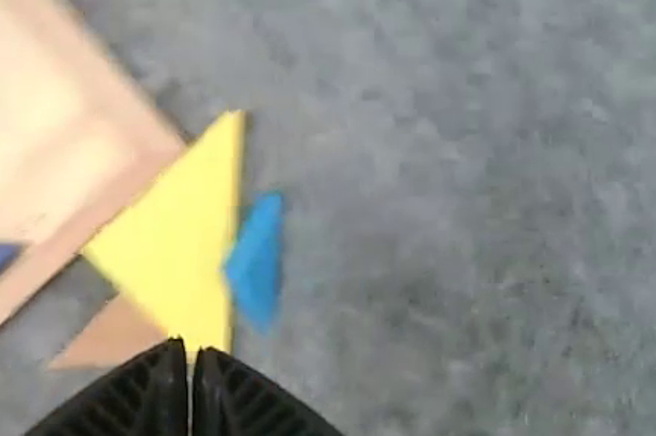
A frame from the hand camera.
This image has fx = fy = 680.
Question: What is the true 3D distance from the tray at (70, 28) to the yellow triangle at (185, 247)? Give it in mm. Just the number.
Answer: 79

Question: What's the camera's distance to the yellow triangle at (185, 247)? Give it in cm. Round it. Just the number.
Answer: 23

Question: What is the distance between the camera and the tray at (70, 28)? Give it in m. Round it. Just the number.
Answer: 0.22

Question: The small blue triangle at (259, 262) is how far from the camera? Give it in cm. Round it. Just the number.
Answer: 23

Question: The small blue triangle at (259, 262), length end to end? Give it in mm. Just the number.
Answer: 45

